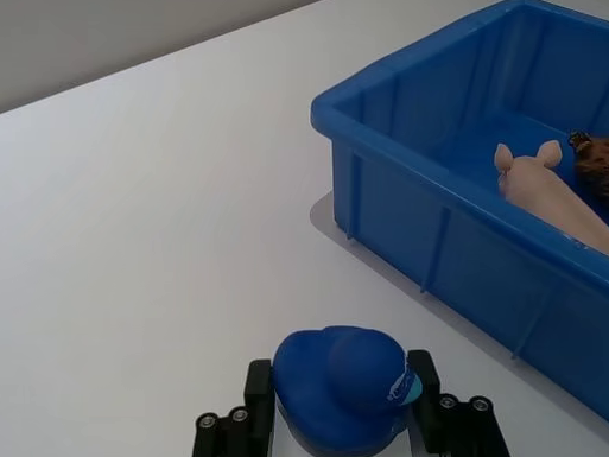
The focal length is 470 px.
### distance camera the small blue rounded toy
14.6 cm.

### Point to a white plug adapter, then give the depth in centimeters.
I don't see any white plug adapter in this image.

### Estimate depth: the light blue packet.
I'd need a view that shows the light blue packet, and this one doesn't.

### Report the depth value at pixel x=175, y=236.
24.5 cm.

